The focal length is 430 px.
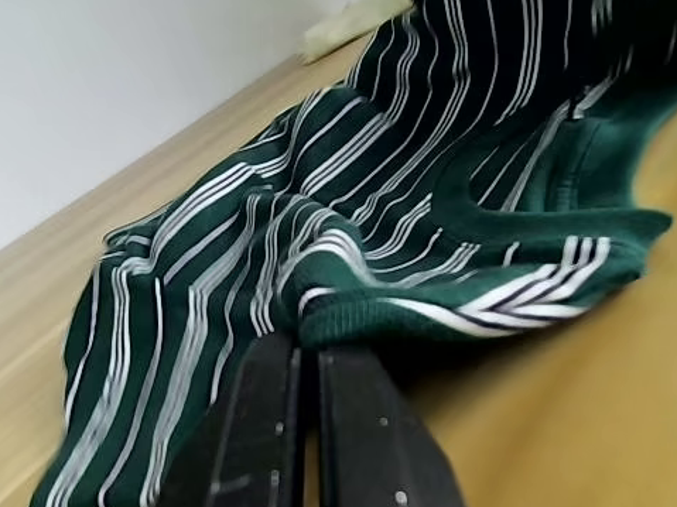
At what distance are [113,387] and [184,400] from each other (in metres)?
0.036

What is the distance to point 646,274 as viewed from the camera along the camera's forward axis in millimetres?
132

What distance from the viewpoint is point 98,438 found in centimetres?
13.9

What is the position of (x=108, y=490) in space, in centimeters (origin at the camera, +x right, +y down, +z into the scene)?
(-7.0, 7.2, 12.0)

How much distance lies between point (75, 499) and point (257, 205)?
0.480 ft

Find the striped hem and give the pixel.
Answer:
(409, 314)

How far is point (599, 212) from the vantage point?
0.461 ft

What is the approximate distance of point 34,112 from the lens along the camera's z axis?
0.499 meters

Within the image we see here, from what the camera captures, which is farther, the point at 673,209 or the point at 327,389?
the point at 673,209

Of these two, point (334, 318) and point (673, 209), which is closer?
point (334, 318)

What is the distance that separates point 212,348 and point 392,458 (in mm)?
111

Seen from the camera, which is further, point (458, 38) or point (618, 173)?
point (458, 38)

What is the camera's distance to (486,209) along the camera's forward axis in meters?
0.166

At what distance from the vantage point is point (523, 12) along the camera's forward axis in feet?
0.731

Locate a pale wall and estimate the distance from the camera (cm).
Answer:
[57, 61], 51.4 cm

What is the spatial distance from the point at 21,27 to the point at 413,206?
54.8 cm

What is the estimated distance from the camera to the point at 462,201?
6.97 inches

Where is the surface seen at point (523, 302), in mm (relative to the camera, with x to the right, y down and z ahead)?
(47, 13, 113)

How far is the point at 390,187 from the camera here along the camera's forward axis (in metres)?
0.213
